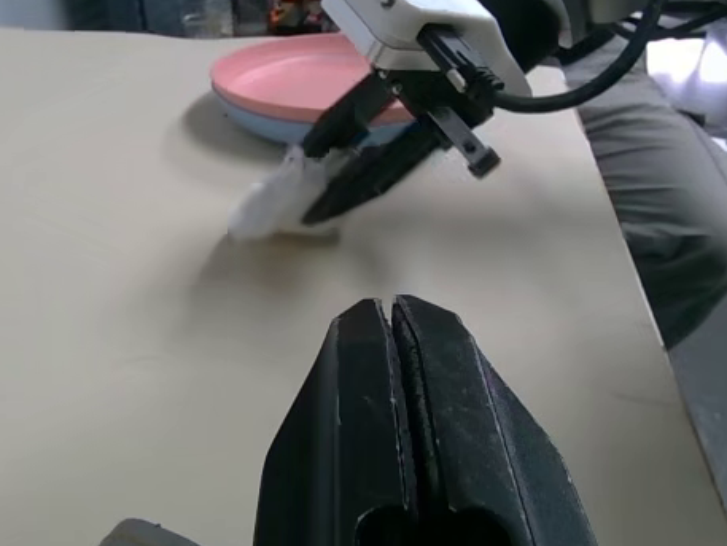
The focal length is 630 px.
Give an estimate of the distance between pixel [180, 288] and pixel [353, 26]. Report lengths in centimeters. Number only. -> 13.4
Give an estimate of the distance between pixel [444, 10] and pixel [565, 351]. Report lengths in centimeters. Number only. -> 13.7
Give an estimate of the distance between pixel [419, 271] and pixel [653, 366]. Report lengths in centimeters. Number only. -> 10.4
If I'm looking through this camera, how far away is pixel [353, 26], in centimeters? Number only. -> 22.6
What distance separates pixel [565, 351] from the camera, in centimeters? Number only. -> 25.2
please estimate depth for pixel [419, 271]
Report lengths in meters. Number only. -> 0.292
